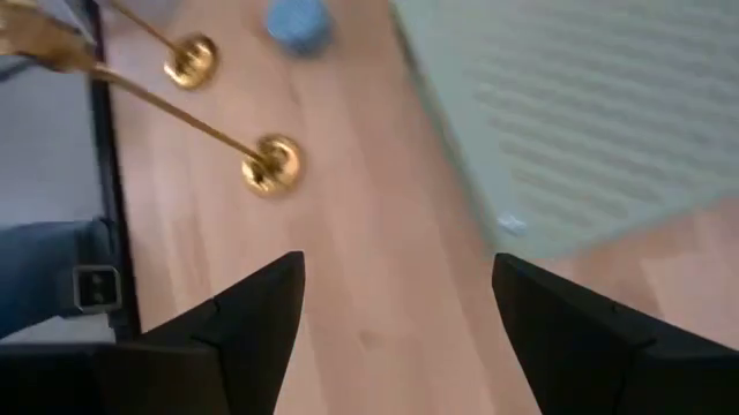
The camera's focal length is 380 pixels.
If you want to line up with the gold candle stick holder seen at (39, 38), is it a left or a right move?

Left

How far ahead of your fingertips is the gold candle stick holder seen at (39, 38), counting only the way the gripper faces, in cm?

7.8 cm

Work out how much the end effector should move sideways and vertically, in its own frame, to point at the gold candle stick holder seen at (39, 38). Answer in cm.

Left 15.1 cm, up 6.7 cm

